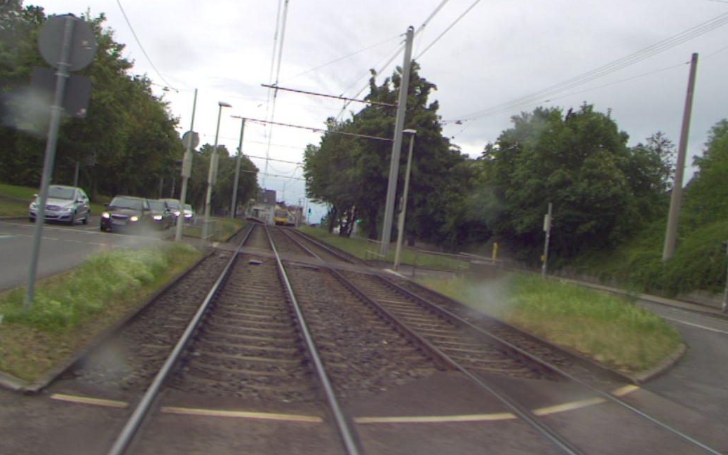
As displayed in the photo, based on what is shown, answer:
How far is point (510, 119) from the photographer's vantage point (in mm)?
55122

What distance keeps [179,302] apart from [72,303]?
128 inches

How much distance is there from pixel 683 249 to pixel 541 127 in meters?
20.3

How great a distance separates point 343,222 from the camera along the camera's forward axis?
58.8m

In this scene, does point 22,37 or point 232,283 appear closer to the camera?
point 232,283

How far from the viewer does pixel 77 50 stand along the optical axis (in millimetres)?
7582

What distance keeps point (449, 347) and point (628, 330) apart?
4417 millimetres

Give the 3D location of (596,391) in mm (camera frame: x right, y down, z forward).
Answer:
(2649, 1799, 7879)

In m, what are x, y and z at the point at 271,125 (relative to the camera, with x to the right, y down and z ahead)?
(-4.32, -4.62, 32.46)

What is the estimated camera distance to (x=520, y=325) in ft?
42.8

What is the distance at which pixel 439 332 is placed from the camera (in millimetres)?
12537

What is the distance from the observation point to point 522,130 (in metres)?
52.6

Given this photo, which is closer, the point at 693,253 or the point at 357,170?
the point at 693,253

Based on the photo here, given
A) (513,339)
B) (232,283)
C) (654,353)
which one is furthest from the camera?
(232,283)

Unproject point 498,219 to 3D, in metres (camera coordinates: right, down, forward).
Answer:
(10.19, -0.55, 52.74)

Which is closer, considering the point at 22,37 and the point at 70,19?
the point at 70,19

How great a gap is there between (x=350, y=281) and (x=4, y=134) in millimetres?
25363

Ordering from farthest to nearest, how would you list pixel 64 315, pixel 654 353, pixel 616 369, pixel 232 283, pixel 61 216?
1. pixel 61 216
2. pixel 232 283
3. pixel 654 353
4. pixel 616 369
5. pixel 64 315

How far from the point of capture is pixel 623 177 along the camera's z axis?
4201 centimetres

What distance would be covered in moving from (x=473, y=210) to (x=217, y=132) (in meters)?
40.9

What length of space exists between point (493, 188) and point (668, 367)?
43.3 m

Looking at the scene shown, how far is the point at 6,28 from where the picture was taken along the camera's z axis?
126 feet

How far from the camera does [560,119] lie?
4833 centimetres
